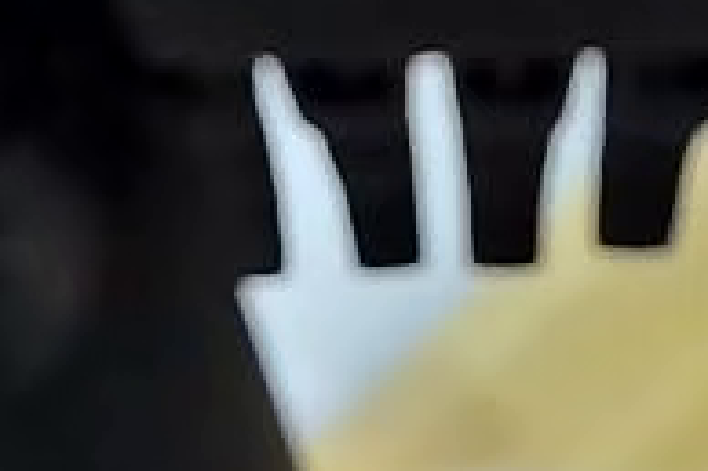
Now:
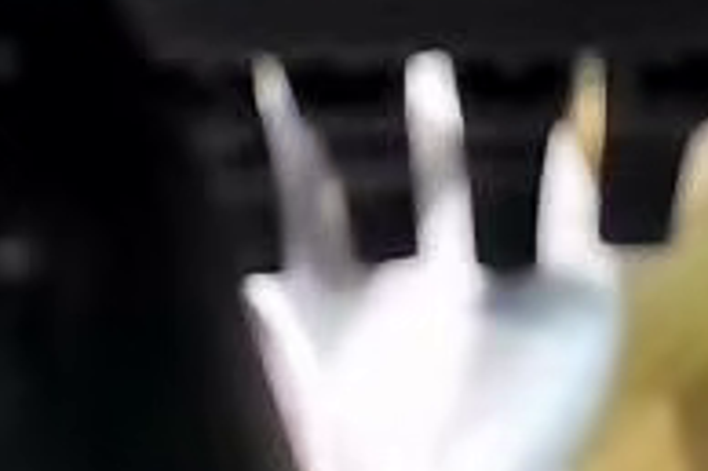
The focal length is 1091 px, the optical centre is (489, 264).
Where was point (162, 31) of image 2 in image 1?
on the gripper
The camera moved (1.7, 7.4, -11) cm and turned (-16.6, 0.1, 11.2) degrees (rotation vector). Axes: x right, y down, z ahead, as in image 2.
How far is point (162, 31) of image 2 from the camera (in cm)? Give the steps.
Same point in image 1: it moves with the camera, so can't triangulate
Estimated depth ≈ 6.1 cm
